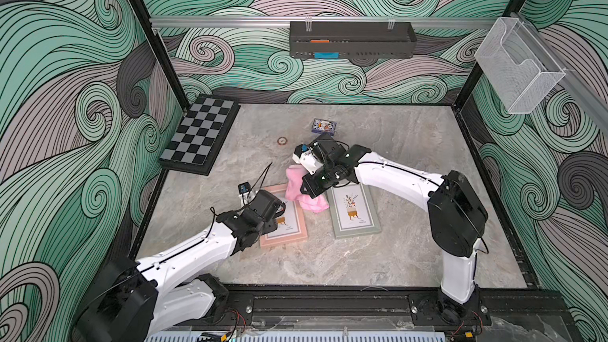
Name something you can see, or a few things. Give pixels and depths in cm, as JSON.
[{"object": "black and grey chessboard", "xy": [194, 147], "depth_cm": 104.6}]
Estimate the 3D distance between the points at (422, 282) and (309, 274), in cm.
31.3
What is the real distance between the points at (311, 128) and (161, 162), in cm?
56.2
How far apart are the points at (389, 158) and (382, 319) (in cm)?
51.5
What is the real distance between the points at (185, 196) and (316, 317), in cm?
55.2
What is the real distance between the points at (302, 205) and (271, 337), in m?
0.33
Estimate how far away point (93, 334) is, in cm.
40.7
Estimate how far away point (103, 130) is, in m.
0.78
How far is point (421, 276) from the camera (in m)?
0.81
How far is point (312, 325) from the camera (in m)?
0.74
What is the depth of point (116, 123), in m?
0.84
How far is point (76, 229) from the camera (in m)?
0.69
